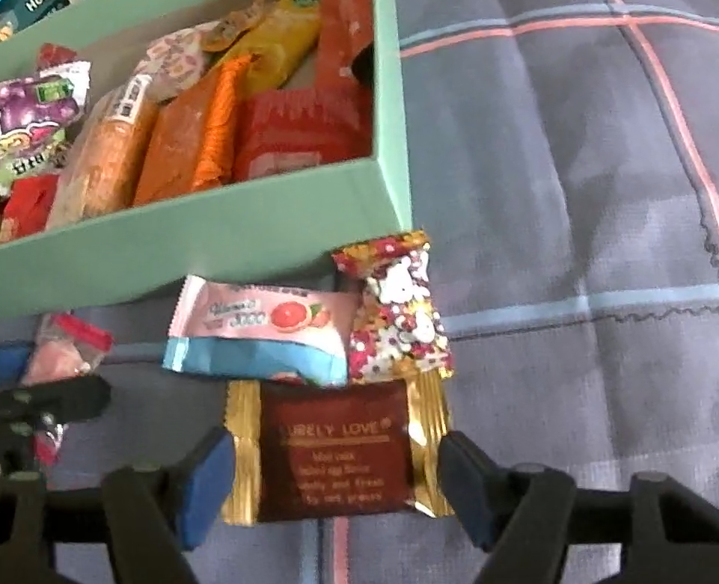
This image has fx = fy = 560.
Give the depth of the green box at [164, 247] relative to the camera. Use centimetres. 20.3 cm.
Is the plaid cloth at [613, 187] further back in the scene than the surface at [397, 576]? Yes.
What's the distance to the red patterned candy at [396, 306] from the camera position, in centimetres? 18.8 cm.
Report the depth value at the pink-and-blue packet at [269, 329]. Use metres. 0.197 m.
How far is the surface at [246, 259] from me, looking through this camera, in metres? 0.211 m.
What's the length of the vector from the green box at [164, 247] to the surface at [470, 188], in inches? 4.8 in.
